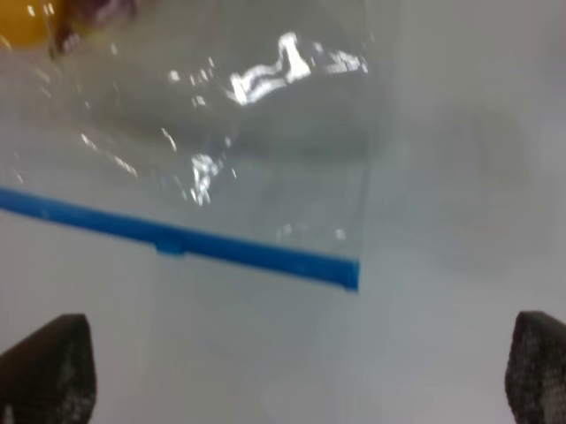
How big is the gap between the gripper tips and the bag at 293,132? Answer in meters.
Answer:
Something like 0.132 m.
